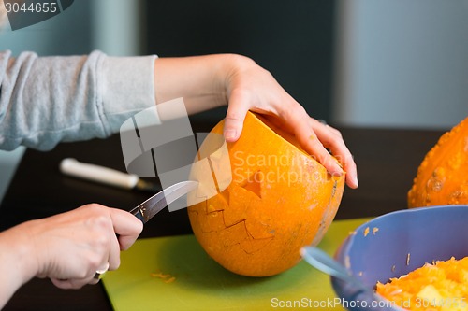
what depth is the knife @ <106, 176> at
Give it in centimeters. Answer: 165.1 cm
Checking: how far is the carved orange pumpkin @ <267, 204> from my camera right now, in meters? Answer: 1.340 m
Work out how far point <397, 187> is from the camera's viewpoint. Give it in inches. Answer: 65.3 in
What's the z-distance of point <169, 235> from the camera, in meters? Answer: 1.524 m
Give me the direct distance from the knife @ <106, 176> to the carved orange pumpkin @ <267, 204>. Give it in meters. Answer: 0.399 m
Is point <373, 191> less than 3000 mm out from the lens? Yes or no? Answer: yes
